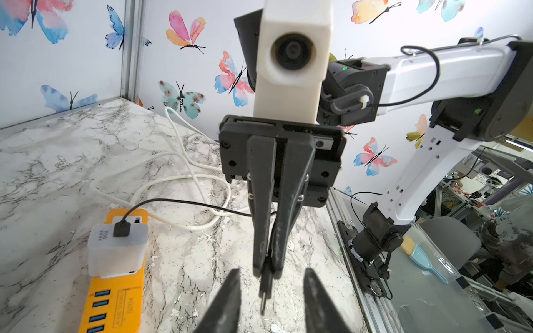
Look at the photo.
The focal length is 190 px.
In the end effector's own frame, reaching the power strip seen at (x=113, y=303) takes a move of seventeen centimetres left, twelve centimetres down and six centimetres forward.
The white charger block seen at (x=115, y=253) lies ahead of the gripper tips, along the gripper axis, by eight centimetres.
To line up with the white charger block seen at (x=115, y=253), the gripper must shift left.
